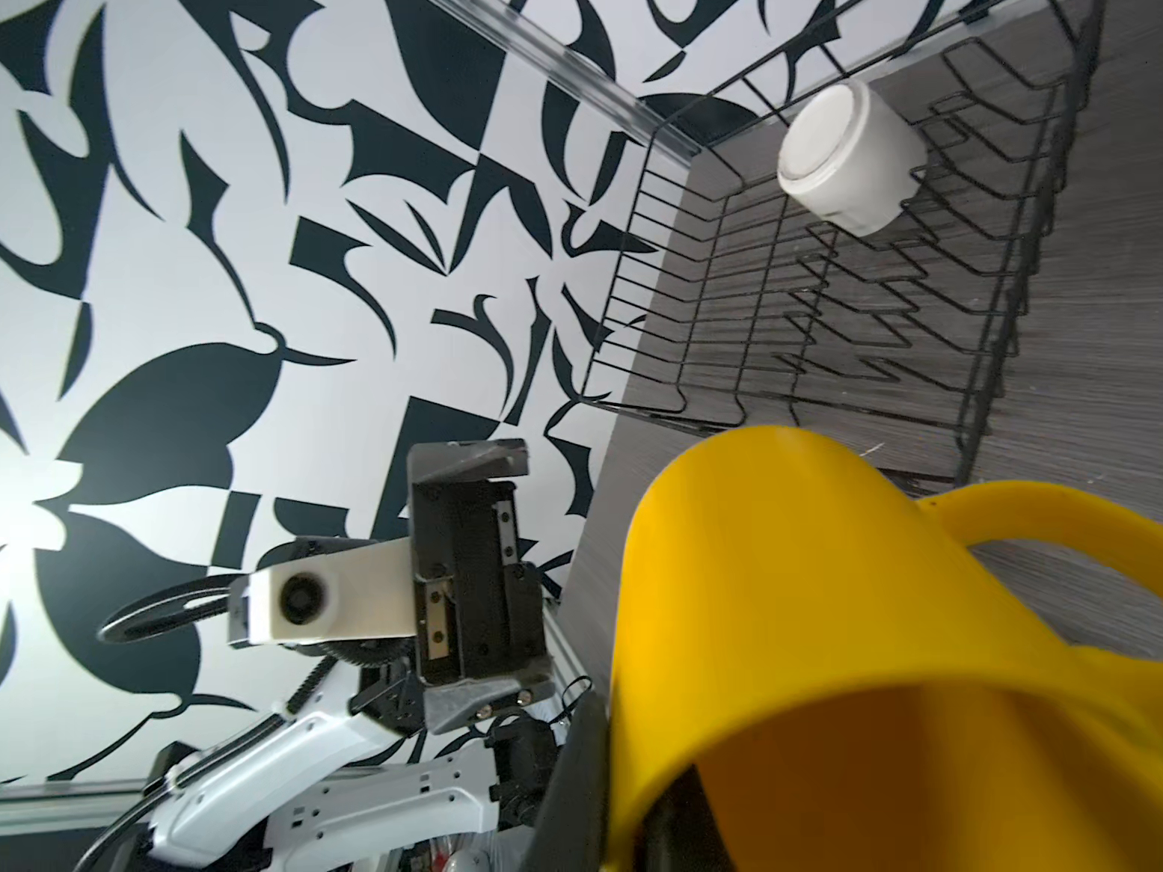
Q: Not the length, the width: how wide is the mug at pixel (852, 150)? Roughly is fine.
A: 104 millimeters.
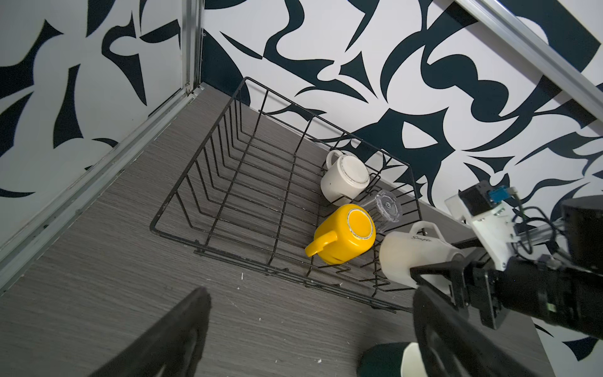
Q: Not the length, the width: how wide is the white mug at pixel (346, 178)? Roughly is fine.
A: 90 millimeters.
